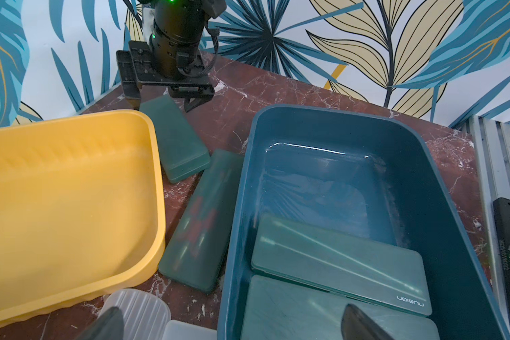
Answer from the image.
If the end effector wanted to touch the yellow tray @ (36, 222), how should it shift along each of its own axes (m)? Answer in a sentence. In the end effector's own frame, reaching the yellow tray @ (36, 222) takes a move of 0.271 m to the left, 0.099 m down and 0.199 m forward.
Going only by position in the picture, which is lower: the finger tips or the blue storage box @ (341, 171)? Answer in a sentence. The finger tips are lower in the picture.
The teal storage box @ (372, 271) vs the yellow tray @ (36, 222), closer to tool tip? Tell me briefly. Should be the teal storage box.
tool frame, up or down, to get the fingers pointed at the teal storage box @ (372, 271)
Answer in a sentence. Move the gripper down.
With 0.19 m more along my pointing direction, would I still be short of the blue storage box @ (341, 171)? yep
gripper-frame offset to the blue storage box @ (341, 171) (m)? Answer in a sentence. Move 0.185 m to the right, 0.065 m down and 0.288 m forward.
